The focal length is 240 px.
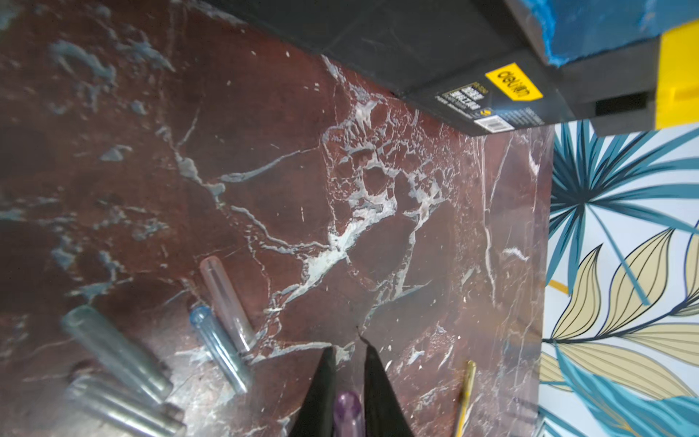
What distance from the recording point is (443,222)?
250 millimetres

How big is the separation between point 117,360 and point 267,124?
118 mm

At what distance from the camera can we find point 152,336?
0.346ft

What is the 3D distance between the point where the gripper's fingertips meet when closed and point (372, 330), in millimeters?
103

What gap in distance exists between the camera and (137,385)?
0.102 metres

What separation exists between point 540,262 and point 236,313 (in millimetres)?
567

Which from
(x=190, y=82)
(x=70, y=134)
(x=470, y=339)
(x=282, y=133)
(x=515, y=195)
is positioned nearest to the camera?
(x=70, y=134)

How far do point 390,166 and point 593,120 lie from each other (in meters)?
0.141

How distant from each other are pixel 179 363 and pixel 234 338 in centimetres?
2.4

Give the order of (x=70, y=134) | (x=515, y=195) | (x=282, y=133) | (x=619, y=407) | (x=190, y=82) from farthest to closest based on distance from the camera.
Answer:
(x=619, y=407) → (x=515, y=195) → (x=282, y=133) → (x=190, y=82) → (x=70, y=134)

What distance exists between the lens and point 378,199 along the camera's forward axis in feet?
0.620

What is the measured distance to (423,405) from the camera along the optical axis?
24.2 cm

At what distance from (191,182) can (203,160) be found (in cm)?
1.1

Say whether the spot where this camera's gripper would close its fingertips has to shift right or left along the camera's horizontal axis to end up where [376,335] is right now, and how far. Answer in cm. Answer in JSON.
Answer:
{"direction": "right", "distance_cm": 2.2}

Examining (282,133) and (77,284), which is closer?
(77,284)

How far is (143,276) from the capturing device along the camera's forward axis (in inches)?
4.05

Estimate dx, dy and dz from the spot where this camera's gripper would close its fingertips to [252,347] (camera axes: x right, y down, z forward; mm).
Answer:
(-53, 15, 38)

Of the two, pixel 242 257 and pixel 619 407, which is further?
pixel 619 407

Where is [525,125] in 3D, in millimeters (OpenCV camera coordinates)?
(157, -77, 218)

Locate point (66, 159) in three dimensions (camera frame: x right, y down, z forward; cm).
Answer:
(-10.1, -2.0, 8.8)

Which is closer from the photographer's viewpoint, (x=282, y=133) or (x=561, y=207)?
(x=282, y=133)

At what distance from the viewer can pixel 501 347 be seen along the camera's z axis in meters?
0.371

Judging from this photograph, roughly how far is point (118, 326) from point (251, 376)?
0.066 meters

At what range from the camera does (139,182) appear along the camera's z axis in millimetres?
100

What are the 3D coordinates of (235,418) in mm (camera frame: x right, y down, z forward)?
(-60, 99, 129)

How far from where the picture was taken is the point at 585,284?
0.511 metres

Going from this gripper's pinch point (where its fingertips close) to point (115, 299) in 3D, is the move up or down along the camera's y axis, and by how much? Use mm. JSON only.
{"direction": "up", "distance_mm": 20}
